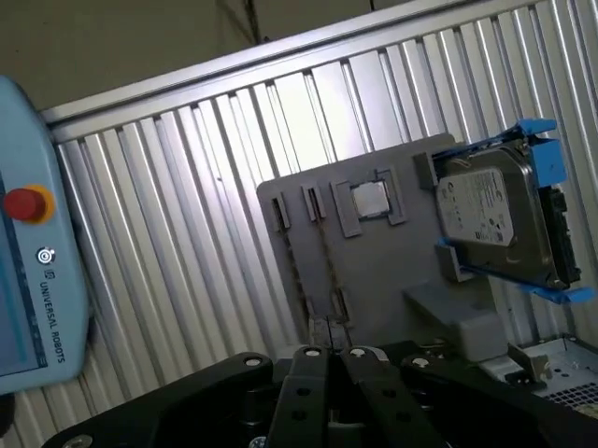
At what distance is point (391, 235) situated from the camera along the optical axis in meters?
0.374

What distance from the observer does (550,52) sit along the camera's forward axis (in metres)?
0.372

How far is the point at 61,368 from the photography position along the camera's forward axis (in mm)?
352

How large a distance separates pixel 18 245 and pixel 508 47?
0.520 metres

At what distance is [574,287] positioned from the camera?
0.391 metres

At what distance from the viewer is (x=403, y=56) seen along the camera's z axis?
373 millimetres

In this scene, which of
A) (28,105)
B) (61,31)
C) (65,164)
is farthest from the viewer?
(61,31)

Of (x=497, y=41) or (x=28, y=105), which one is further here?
(x=497, y=41)

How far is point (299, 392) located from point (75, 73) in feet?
4.255

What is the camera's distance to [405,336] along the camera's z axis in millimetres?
380

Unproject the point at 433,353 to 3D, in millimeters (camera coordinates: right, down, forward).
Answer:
(118, 111, 325)

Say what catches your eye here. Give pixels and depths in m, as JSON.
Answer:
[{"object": "hard drive", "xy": [491, 219], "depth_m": 0.279}, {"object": "ram", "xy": [328, 255], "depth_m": 0.371}, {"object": "grey tray", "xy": [375, 271], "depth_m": 0.375}, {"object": "pendant", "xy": [27, 281], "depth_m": 0.346}, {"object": "chip", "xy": [371, 198], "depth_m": 0.363}]

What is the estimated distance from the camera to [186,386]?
99 mm

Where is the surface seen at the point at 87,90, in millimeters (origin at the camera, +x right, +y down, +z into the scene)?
(-648, -423, 1115)

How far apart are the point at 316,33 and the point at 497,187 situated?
23.1 centimetres

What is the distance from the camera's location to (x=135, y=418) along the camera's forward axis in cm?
8.5

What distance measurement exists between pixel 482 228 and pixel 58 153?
404 millimetres
